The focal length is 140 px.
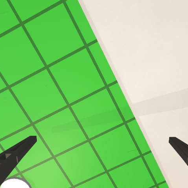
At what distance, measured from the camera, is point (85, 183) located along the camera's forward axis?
0.111 meters

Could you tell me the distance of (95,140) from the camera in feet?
0.341

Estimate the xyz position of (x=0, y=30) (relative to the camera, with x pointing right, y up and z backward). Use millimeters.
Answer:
(-59, 40, -93)

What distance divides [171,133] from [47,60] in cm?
10.4

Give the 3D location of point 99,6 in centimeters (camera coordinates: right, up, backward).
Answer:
(0.4, 5.6, -8.8)

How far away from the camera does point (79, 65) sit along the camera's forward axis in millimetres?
94

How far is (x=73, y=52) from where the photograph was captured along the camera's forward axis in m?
0.093

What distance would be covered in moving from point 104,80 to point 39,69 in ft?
0.145

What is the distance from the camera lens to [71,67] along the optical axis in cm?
9.5

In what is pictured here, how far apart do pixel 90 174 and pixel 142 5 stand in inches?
4.98

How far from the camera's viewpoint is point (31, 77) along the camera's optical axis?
9.7 centimetres

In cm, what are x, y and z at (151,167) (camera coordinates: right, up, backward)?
(4.5, -5.8, -10.6)

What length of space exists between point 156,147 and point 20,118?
10.3cm

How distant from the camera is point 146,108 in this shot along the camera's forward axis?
9.9 cm

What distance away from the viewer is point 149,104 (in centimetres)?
9.8

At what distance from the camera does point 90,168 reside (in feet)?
0.356
